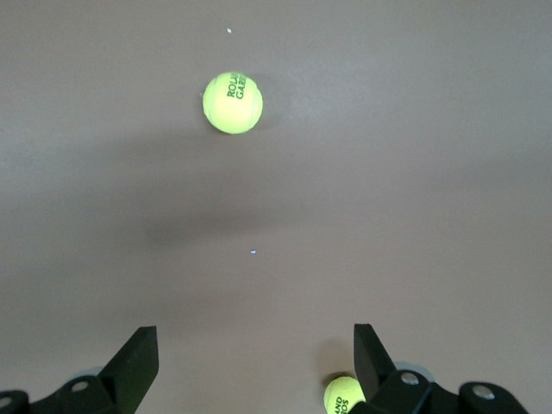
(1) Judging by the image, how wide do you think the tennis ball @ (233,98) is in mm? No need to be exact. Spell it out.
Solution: Sixty-six millimetres.
